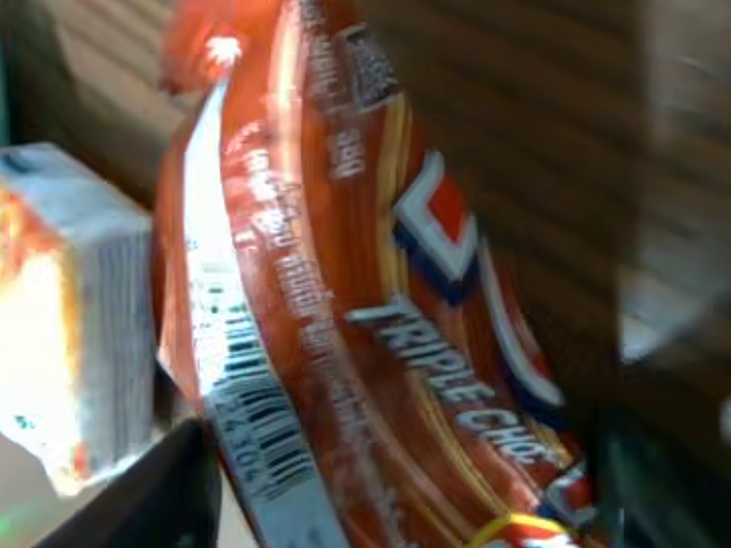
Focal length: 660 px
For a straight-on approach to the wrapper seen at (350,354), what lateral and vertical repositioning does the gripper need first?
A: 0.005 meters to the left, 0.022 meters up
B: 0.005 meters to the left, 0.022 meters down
A
